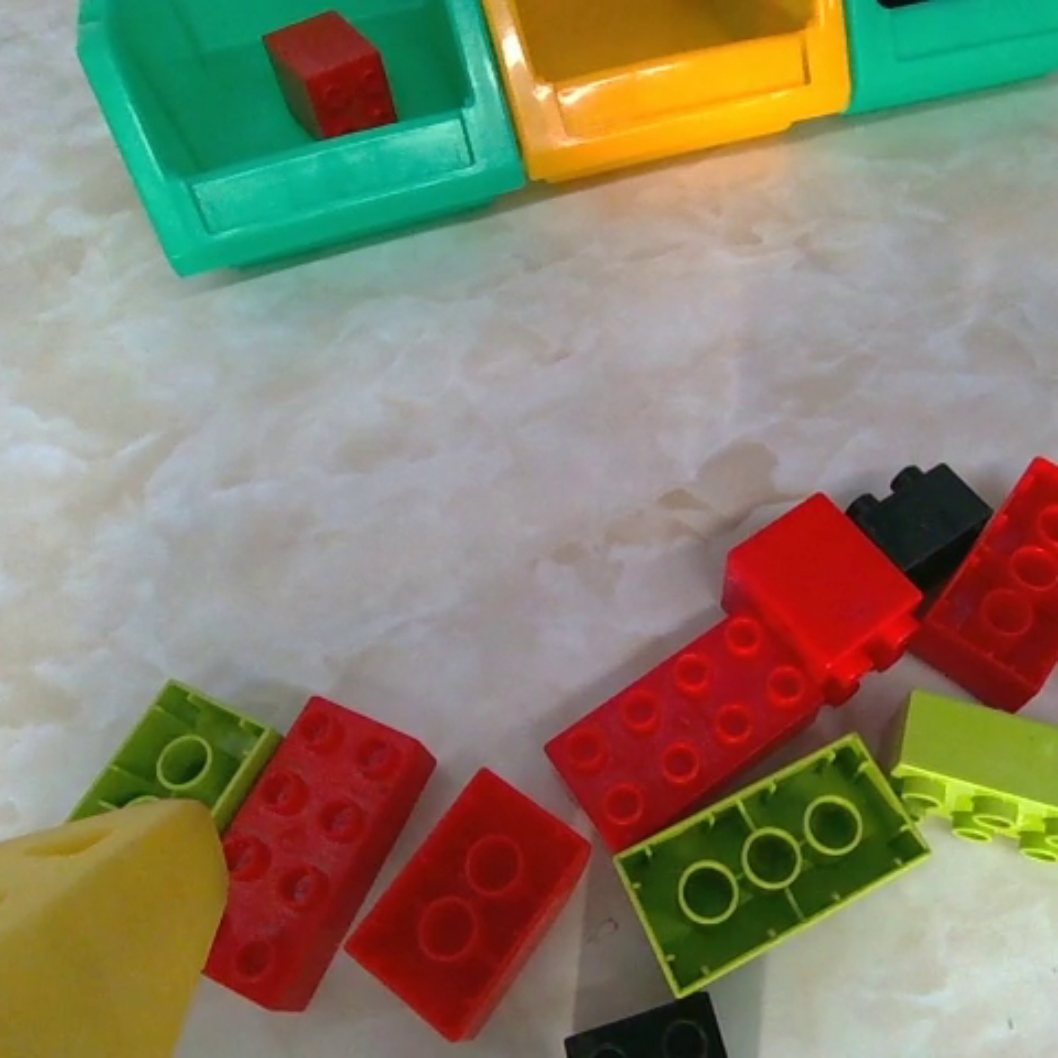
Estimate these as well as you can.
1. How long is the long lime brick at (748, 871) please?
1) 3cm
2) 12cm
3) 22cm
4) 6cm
4) 6cm
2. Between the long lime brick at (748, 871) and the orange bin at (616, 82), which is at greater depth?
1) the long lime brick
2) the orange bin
2) the orange bin
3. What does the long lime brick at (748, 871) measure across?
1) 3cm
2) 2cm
1) 3cm
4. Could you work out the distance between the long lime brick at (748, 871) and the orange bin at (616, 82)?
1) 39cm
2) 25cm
2) 25cm
